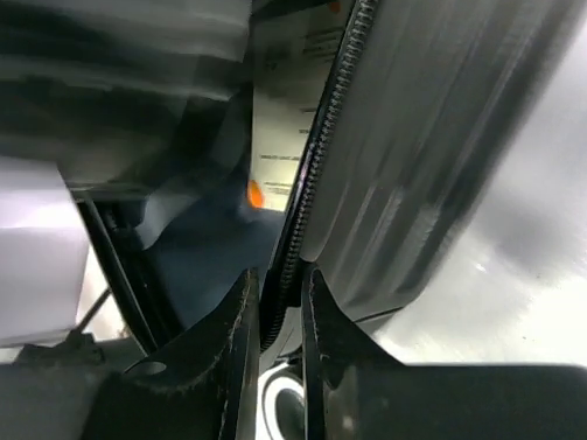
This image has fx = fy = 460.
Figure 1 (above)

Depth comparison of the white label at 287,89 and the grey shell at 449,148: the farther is the white label.
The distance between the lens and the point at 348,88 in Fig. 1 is eleven centimetres.
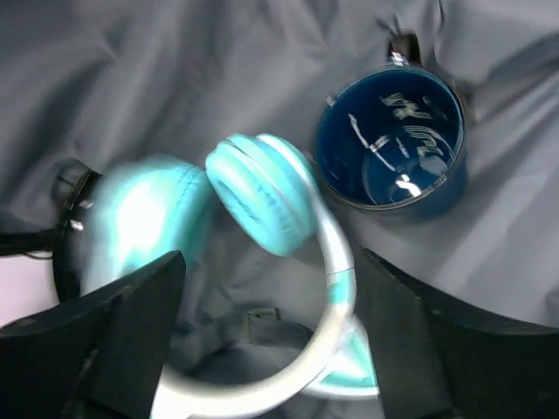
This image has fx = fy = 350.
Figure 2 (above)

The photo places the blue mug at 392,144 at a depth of twenty-five centimetres.
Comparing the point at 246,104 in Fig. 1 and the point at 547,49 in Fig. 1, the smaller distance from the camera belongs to the point at 547,49 in Fig. 1.
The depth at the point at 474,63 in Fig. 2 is twenty-three centimetres.
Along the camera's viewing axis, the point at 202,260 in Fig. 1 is twenty-six centimetres out.
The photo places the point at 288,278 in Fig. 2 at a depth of twenty-nine centimetres.
